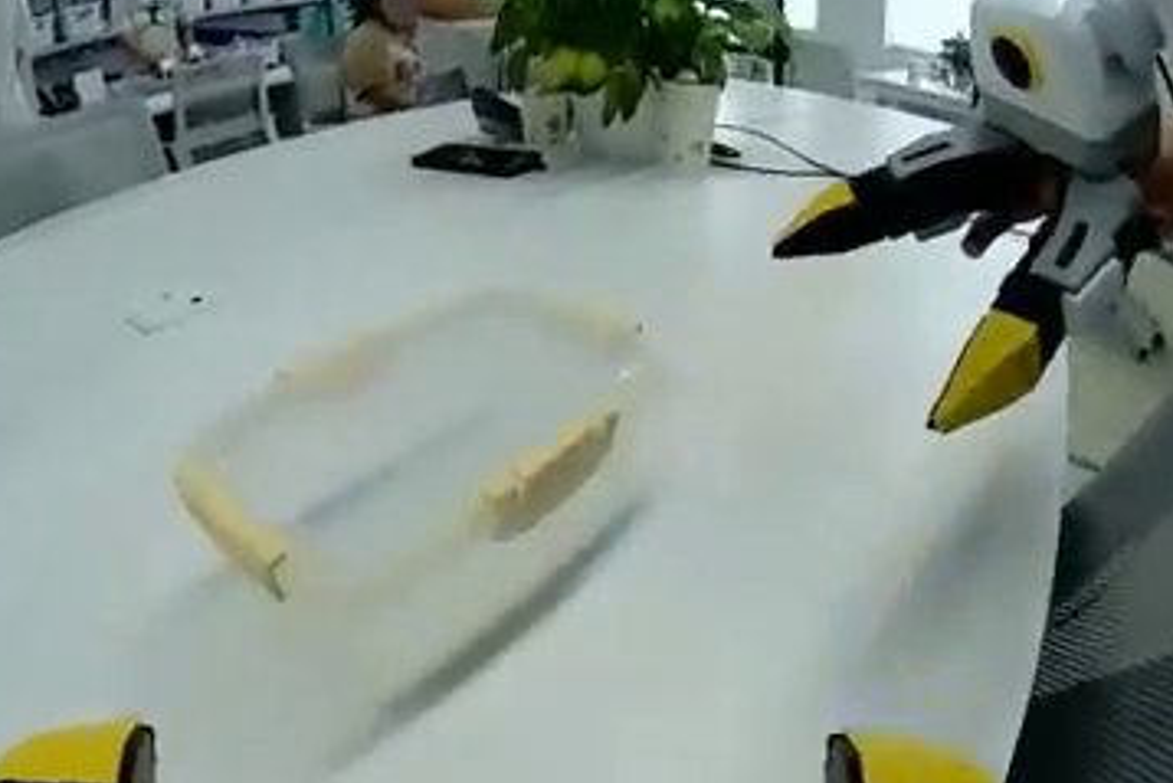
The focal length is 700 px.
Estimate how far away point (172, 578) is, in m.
0.269
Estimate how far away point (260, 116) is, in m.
3.011
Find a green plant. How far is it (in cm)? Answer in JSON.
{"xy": [611, 18], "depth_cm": 70.8}
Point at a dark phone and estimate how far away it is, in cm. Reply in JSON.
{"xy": [457, 155], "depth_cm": 85.7}
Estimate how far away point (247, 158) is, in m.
1.012
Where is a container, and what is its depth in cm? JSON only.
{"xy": [414, 483], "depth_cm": 31.8}
